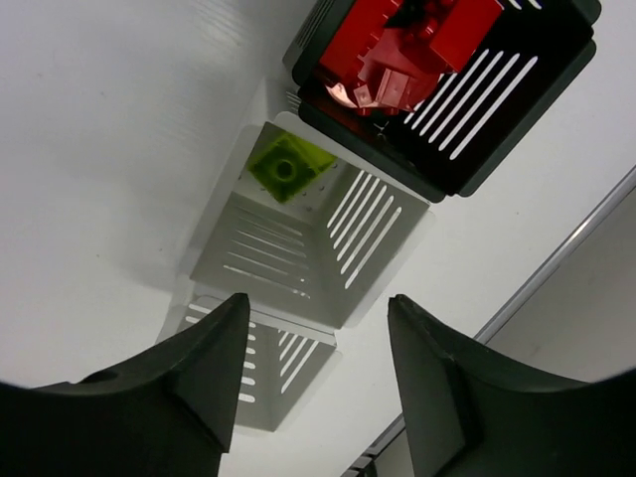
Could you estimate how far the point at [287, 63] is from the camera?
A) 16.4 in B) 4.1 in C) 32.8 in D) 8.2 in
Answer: D) 8.2 in
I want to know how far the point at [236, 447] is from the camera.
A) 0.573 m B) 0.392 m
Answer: B) 0.392 m
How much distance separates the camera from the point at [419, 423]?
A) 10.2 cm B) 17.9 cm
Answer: A) 10.2 cm
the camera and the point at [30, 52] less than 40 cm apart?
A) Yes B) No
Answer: A) Yes
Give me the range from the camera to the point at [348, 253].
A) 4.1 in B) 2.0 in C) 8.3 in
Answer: C) 8.3 in
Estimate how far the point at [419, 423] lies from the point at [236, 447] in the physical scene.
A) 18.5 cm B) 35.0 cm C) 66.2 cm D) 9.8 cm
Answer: B) 35.0 cm
